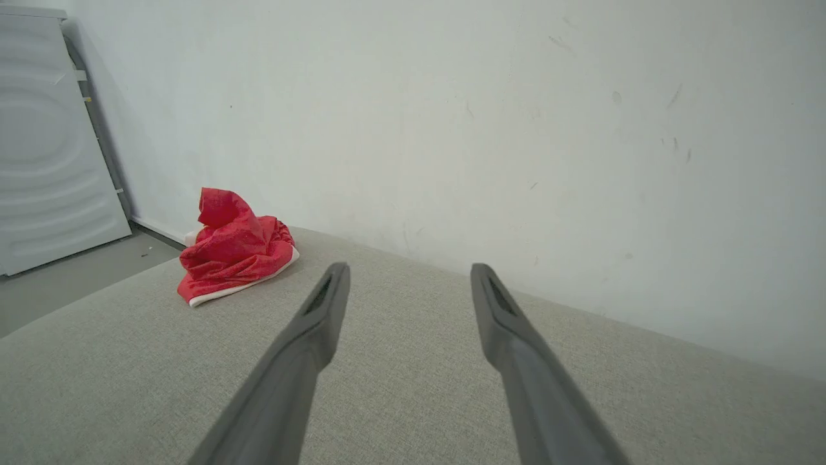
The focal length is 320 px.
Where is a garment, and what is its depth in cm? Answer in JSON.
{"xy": [235, 248], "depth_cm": 40.1}
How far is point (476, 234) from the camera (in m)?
0.57
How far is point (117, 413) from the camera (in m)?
0.26
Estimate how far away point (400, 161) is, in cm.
59.9
